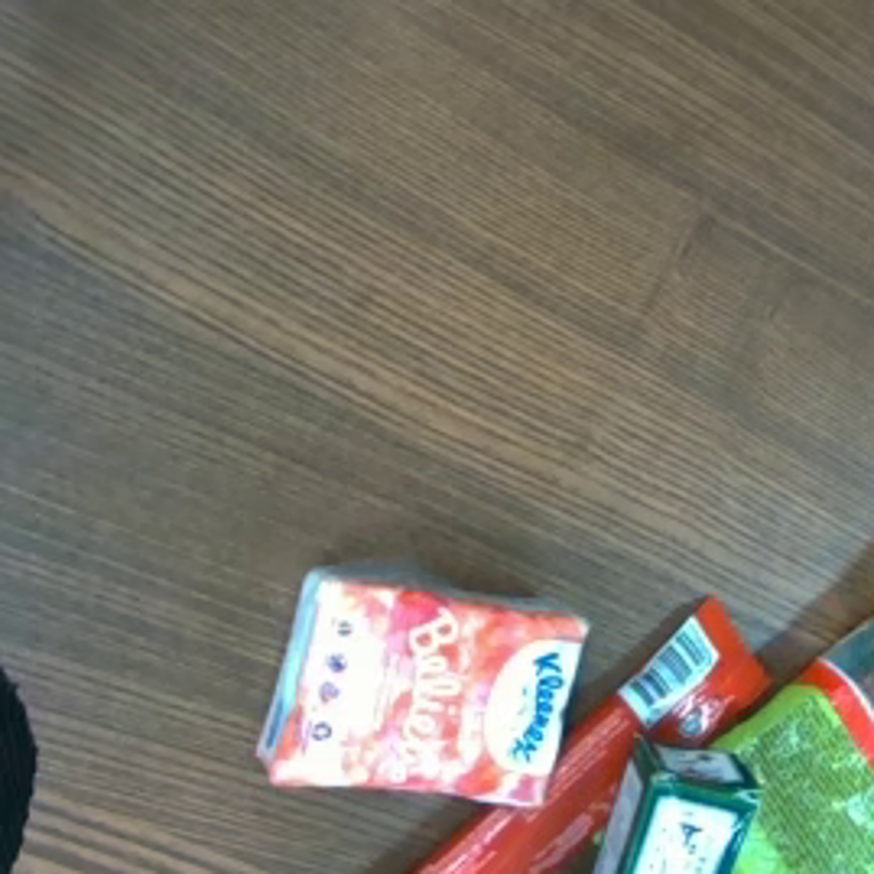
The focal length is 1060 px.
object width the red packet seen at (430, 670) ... 5.0 cm
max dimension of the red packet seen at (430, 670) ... 7.2 cm
